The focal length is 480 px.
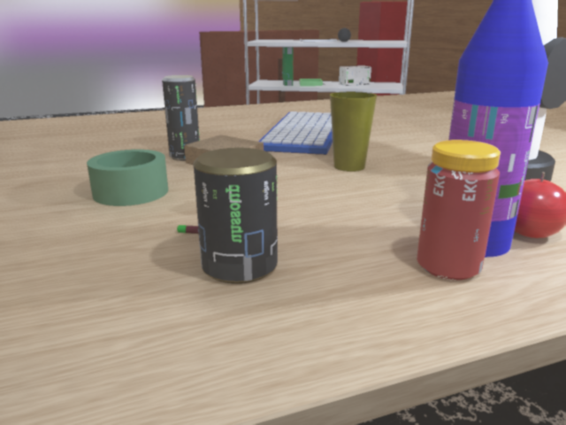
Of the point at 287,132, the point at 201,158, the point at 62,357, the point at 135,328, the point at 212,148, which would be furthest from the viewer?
the point at 287,132

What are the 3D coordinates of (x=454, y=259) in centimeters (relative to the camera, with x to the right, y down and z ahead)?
(15.3, 4.2, 42.6)

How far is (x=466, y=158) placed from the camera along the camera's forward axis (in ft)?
1.290

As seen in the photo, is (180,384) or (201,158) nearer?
(180,384)

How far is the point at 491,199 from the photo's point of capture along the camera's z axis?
41.1 centimetres

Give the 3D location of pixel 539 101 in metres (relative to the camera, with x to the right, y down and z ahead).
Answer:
(0.233, -0.101, 0.434)

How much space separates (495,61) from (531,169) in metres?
0.297

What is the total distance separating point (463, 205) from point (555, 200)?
0.150 m

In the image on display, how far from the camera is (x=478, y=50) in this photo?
16.80 inches

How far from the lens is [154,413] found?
294 mm

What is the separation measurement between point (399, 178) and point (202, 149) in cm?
30.8

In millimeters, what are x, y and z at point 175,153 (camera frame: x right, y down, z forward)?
(-179, -98, 792)

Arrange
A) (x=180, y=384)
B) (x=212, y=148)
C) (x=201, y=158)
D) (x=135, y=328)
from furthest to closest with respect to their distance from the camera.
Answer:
(x=212, y=148), (x=201, y=158), (x=135, y=328), (x=180, y=384)

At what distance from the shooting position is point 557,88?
2.068ft

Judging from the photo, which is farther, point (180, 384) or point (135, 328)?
point (135, 328)

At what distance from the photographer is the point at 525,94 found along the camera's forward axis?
42.0cm

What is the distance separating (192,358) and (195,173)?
156 mm

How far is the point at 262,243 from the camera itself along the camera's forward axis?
16.74 inches

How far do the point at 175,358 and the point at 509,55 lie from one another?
1.212 feet

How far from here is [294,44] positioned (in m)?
2.020

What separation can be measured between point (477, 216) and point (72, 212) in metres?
0.465

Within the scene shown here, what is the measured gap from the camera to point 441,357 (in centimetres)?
34.2
